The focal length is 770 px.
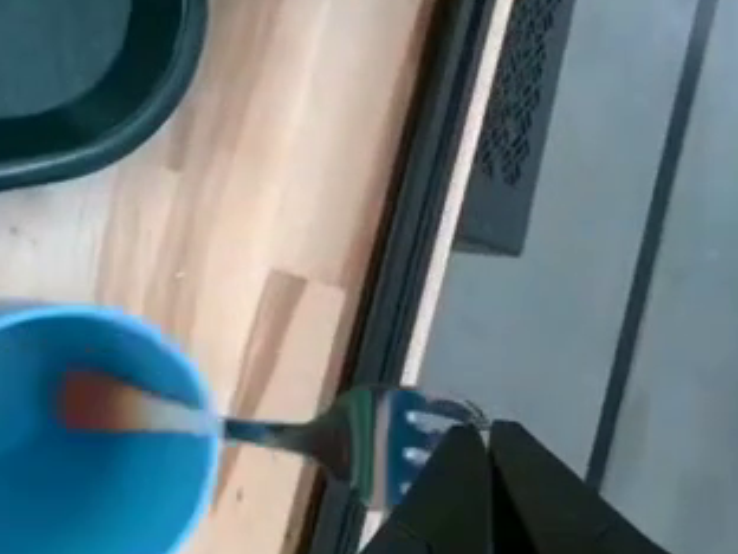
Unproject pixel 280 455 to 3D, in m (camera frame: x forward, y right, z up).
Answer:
(0.354, -0.041, -0.083)

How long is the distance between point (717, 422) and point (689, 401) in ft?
0.55

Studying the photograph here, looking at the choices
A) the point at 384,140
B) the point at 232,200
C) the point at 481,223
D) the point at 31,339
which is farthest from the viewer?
the point at 481,223

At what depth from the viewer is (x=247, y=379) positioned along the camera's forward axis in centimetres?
34.3

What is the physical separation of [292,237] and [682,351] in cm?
172.9

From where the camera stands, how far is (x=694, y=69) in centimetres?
179.8

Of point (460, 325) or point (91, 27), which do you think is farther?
point (460, 325)

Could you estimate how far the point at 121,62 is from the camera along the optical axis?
295 millimetres

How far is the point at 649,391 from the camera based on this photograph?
5.895ft

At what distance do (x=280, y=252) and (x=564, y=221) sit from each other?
1.29 meters

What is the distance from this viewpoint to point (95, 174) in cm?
29.8

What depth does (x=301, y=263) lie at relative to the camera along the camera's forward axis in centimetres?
35.7

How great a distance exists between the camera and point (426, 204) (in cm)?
38.8

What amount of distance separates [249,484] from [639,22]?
159.0cm

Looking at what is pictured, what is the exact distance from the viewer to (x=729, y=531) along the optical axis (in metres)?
2.10

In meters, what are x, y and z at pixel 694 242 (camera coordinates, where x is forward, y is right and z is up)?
(1.862, 0.797, 0.083)

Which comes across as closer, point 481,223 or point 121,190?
point 121,190
